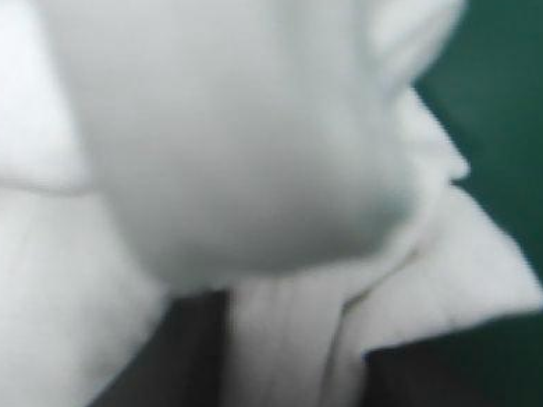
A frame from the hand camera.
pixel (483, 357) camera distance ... 0.116 metres.
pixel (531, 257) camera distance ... 0.108 metres.
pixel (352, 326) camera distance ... 0.105 metres.
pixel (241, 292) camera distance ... 0.117 metres.
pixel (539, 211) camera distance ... 0.106 metres.
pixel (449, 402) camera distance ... 0.083 metres.
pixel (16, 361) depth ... 0.123 metres.
